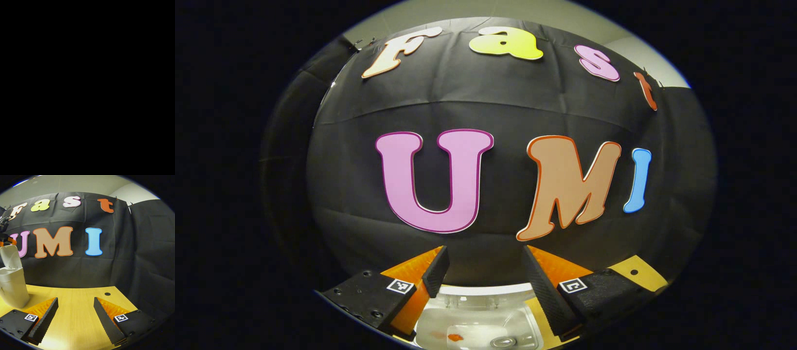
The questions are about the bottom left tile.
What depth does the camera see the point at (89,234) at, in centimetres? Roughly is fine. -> 73cm
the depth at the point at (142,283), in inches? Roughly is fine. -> 30in
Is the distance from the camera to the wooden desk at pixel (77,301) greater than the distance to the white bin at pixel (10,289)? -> yes
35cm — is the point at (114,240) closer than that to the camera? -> no
